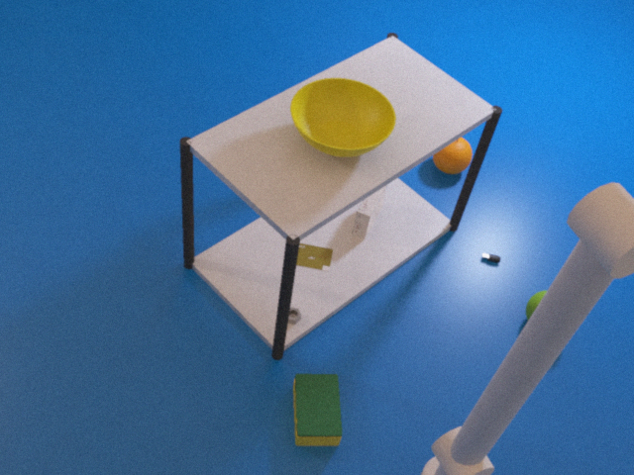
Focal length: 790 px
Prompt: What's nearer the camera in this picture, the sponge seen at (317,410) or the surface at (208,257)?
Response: sponge seen at (317,410)

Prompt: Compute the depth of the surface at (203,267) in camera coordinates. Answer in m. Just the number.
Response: 1.45

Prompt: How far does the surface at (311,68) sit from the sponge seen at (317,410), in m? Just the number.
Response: 0.91

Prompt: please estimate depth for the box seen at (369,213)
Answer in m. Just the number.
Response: 1.49

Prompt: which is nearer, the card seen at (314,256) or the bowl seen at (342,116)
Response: bowl

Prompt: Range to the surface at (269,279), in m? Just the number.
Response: 1.45

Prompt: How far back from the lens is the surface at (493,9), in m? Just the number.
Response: 2.12

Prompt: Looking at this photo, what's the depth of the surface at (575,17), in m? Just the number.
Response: 2.14

